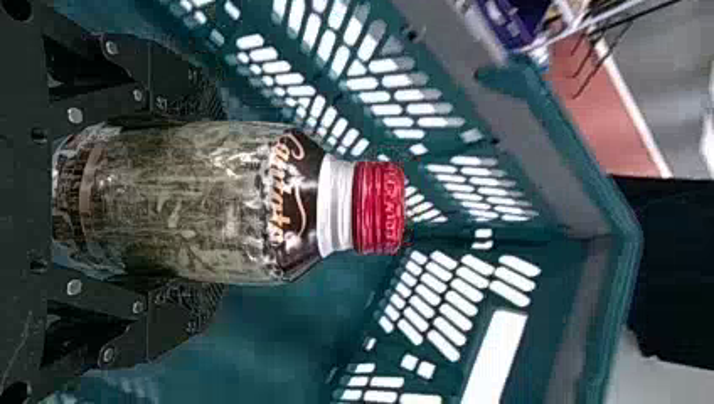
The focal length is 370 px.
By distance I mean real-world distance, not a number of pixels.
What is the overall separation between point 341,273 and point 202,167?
28.4 cm

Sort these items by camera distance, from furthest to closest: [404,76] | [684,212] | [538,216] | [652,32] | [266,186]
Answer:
1. [652,32]
2. [684,212]
3. [538,216]
4. [404,76]
5. [266,186]

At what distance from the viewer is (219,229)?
0.134 m

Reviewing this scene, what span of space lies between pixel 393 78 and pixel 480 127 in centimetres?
6.7

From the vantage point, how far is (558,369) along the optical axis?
9.45 inches

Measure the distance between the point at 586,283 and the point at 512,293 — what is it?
0.059 metres

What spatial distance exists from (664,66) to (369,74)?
3.567 metres

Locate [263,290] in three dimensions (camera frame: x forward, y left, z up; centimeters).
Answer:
(35.4, 9.1, -8.7)

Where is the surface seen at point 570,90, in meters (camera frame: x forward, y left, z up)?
(2.578, -1.516, 0.789)

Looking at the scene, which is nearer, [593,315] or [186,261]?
[186,261]

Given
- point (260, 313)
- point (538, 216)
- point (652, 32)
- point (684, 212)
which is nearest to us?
point (538, 216)

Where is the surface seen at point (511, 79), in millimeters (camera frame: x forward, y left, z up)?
(199, -84, 66)

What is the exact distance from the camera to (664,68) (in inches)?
109.34

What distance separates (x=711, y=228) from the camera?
1847 mm

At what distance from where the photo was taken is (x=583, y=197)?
9.81 inches

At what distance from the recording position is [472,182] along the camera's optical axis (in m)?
0.302

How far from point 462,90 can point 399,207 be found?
111mm

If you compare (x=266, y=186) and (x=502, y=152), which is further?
(x=502, y=152)

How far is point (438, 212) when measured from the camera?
378 mm

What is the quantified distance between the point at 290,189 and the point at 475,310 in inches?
9.67

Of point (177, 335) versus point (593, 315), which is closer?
point (177, 335)

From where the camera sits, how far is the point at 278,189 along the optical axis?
0.133 meters

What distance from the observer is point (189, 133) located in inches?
5.87
